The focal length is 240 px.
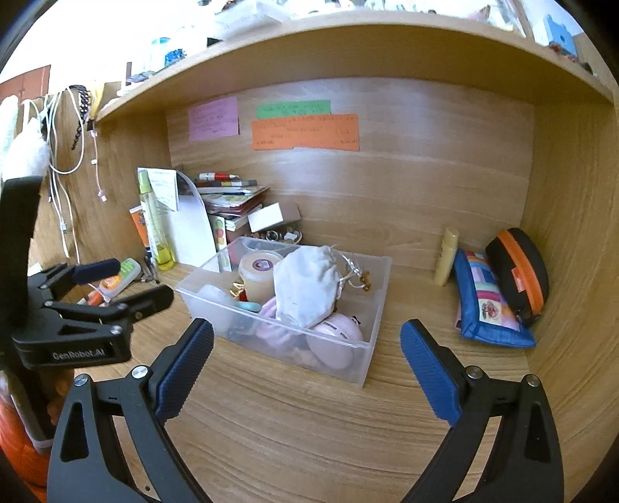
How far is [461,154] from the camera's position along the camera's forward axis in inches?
11.85

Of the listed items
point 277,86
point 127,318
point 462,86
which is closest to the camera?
point 127,318

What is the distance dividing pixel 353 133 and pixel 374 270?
0.748ft

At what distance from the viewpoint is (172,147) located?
0.496m

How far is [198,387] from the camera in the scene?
0.763 ft

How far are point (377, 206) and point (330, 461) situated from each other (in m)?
0.385

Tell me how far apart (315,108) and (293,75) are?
0.236ft

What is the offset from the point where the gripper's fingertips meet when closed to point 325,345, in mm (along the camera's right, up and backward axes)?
(18, -48, -88)

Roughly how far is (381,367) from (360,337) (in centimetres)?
6.0

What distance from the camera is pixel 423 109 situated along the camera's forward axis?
0.291m

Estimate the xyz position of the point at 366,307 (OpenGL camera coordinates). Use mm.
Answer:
(91, -75, -346)

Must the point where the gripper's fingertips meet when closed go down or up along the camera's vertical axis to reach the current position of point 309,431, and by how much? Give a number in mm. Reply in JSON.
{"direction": "down", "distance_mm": 136}

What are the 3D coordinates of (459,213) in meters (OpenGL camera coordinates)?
(0.267, 0.075, -0.348)

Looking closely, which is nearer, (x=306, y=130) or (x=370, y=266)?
(x=370, y=266)

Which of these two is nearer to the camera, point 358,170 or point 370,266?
point 370,266

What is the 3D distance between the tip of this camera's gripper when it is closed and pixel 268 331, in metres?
0.129

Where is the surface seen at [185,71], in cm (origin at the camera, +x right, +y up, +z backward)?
(-16.5, 25.5, -22.2)

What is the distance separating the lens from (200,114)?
429mm

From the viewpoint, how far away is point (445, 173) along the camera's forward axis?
328 mm

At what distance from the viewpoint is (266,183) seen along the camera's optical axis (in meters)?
0.462

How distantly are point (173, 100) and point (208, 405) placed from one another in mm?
531

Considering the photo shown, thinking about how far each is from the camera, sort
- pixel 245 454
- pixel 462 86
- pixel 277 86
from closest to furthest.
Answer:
pixel 245 454, pixel 462 86, pixel 277 86

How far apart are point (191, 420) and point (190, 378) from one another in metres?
0.190

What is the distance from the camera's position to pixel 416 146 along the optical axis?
0.327 meters

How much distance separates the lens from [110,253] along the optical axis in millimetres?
399

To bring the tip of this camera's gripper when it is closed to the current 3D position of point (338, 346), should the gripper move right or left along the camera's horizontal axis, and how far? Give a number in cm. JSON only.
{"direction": "right", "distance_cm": 3.0}

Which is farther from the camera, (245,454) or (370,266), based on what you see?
(370,266)
